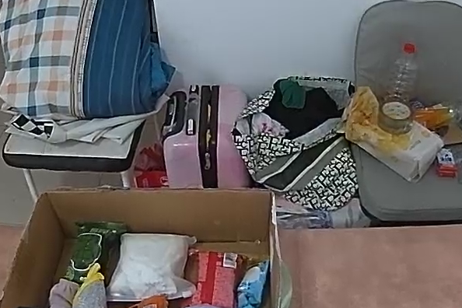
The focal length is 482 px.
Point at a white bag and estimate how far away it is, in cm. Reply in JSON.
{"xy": [147, 263], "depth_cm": 62.8}
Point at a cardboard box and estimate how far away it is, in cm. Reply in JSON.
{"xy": [144, 203], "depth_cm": 66.8}
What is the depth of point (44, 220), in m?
0.651
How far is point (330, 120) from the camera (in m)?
1.363
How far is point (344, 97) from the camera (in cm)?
142.8
